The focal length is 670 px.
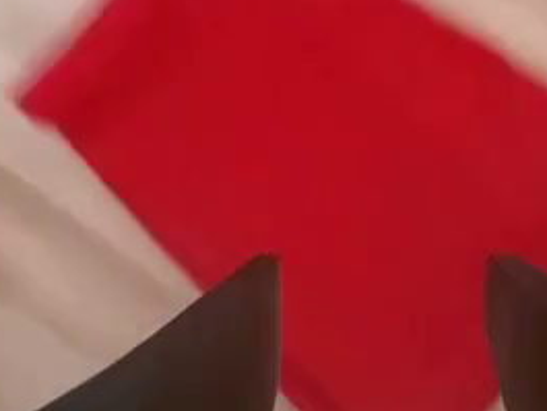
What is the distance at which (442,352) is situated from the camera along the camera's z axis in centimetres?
26.9

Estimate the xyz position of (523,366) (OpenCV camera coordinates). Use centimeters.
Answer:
(3.4, 2.2, 9.0)

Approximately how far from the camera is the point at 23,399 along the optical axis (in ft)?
1.02

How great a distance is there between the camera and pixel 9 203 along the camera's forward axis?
0.30 meters

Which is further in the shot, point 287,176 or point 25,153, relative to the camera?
point 25,153

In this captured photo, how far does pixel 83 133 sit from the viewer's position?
26.9 centimetres

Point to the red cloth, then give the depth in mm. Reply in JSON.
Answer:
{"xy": [356, 178], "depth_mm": 265}

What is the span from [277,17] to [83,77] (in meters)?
0.08

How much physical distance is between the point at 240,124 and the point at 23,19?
0.11 m

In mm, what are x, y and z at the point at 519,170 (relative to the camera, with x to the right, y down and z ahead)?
(98, -14, 258)

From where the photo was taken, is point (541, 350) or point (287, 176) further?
point (287, 176)

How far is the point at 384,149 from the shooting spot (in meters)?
0.26

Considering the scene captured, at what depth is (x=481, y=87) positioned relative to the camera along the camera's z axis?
0.26 m

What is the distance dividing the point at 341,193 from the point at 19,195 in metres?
0.14

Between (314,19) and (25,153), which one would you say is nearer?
(314,19)

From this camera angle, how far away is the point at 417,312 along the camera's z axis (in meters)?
0.27

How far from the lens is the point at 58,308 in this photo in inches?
11.94

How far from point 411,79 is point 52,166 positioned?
156mm
